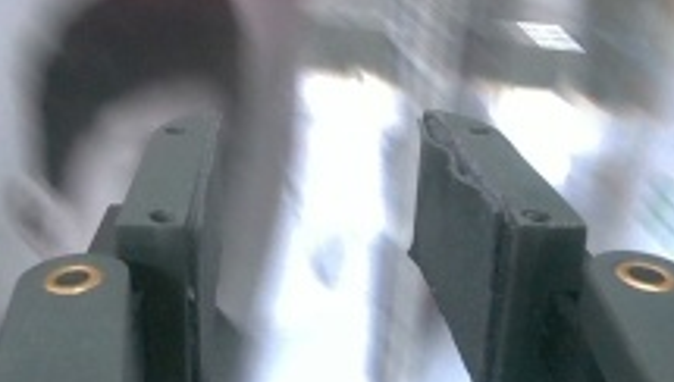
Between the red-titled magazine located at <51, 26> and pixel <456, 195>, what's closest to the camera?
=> pixel <456, 195>
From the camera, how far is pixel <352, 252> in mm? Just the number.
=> 394
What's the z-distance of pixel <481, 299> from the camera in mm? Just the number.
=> 84
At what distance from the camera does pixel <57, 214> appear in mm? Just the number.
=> 231
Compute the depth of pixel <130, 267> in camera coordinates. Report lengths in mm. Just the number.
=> 73
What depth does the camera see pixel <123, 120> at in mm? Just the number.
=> 238
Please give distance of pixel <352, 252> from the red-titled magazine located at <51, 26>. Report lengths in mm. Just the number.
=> 231
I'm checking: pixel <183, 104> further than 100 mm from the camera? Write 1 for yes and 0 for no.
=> 1
